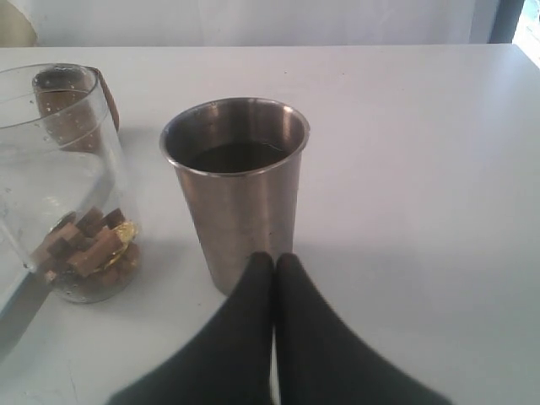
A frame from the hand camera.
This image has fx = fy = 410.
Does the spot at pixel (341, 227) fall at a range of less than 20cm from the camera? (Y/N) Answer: N.
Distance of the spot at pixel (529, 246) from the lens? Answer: 32.8cm.
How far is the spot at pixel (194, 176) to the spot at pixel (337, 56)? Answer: 49.7cm.
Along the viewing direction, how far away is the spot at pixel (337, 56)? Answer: 65.2cm.
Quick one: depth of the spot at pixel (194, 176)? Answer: 21.9cm.
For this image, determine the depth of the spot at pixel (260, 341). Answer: 7.7cm.
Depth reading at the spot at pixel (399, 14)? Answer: 68.1cm.
